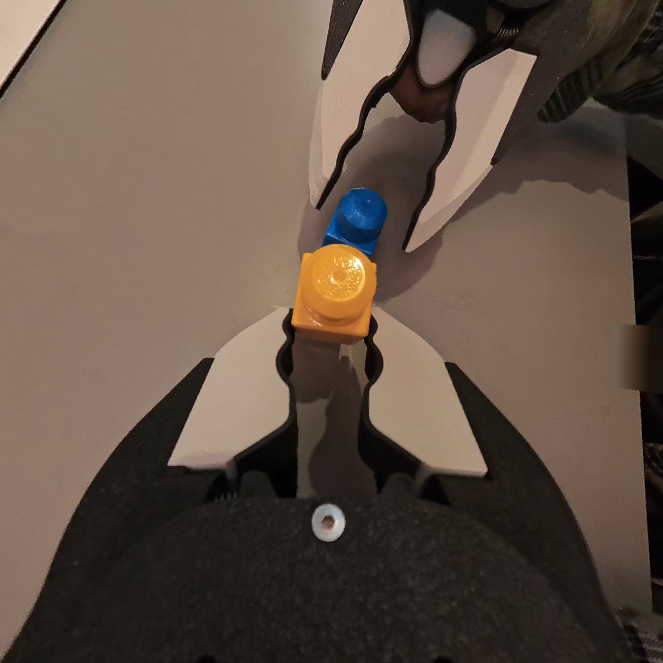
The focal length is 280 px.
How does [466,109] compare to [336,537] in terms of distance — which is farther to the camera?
[466,109]

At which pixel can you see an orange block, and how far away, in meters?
(333, 297), 0.092 meters

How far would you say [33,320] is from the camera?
161 mm

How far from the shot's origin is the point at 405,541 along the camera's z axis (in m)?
0.047

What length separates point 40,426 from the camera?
0.495 feet

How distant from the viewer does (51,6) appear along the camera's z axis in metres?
0.203

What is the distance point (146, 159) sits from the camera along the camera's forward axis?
0.195 meters

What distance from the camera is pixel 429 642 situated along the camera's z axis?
1.48 inches

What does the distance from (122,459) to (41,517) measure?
0.146 meters

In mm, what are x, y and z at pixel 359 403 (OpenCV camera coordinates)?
(19, 48, 186)

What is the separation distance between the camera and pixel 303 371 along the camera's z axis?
18.4 centimetres

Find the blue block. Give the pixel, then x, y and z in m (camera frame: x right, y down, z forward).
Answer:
(358, 222), at (0.015, -0.060, 0.153)

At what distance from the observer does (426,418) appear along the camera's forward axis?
0.074m

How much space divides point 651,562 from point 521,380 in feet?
0.825

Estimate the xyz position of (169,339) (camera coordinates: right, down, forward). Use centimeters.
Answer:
(-10.1, 0.5, 17.3)

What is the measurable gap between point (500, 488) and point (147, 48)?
0.344 metres

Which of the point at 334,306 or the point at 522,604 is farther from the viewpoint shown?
the point at 334,306

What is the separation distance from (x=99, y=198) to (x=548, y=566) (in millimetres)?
266
